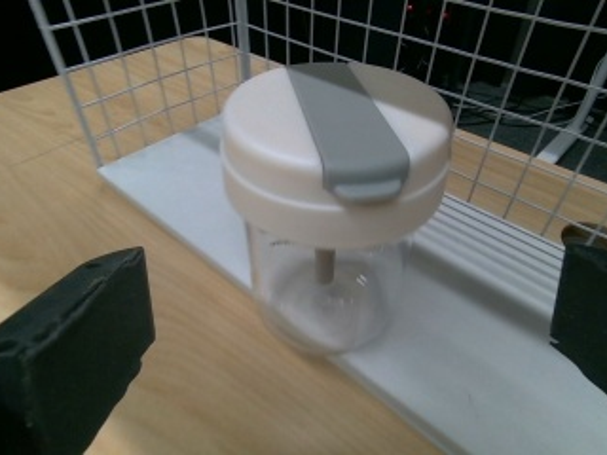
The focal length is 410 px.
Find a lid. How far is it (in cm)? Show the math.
Pixel: (338, 133)
Endpoints: (222, 155), (446, 155)
Span in pixels = 446 - 222 = 224 px
Physical span ≈ 7.2 cm
Depth = focal length * physical span / span in pixels = 410 * 7.2 / 224 = 13.2 cm
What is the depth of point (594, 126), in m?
1.717
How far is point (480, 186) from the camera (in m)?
0.325
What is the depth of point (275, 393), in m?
0.200
